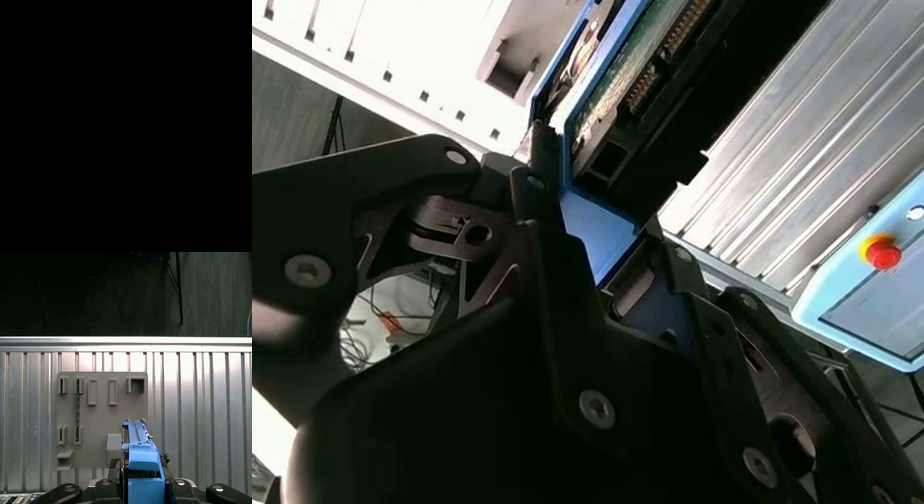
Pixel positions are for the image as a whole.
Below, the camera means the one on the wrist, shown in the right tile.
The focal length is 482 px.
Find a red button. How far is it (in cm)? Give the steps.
Location: (882, 255)
Opposite edges: (872, 235), (888, 269)
Apparent span = √((888 - 872)² + (269 - 235)²) = 38 px
Real span ≈ 3.7 cm
Depth = focal length × real span / apparent span = 482 × 3.7 / 38 = 46.9 cm
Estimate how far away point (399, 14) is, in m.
0.443
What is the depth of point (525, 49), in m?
0.444
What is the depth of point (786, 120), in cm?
47.5
